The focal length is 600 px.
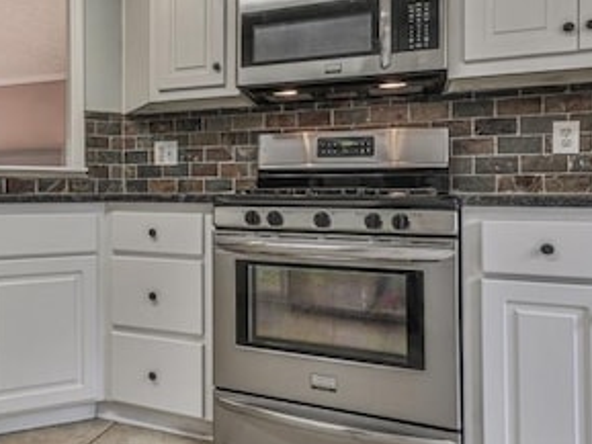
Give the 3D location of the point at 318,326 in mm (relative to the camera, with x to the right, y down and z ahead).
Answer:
(53, 325, 2018)

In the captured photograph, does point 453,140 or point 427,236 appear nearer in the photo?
point 427,236

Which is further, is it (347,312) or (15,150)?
(15,150)

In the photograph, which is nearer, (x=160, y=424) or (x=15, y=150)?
(x=160, y=424)

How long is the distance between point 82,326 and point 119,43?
129 centimetres

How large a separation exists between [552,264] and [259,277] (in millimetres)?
844

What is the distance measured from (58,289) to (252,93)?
1.06 meters

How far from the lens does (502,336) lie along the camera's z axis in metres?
1.87

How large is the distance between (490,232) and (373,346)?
0.48 m

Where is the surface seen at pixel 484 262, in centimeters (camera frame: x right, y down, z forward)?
(51, 10, 187)

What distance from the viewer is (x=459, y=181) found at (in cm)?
233

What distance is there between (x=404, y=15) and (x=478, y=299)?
3.00ft

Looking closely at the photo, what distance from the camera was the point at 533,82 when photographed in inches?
83.4

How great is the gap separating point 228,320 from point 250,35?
3.37 ft

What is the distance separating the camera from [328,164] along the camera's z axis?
92.7 inches

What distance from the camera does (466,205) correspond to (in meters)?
1.88

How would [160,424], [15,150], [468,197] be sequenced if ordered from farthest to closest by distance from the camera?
1. [15,150]
2. [160,424]
3. [468,197]

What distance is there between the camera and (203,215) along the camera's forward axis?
213 centimetres

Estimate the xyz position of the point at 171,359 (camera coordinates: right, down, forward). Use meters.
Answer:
(-0.47, 0.50, 2.21)

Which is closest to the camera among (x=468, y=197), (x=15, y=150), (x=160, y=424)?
(x=468, y=197)

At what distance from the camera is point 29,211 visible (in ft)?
6.79

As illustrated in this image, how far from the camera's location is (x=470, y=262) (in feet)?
6.19

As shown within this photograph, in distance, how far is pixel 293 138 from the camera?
7.88ft
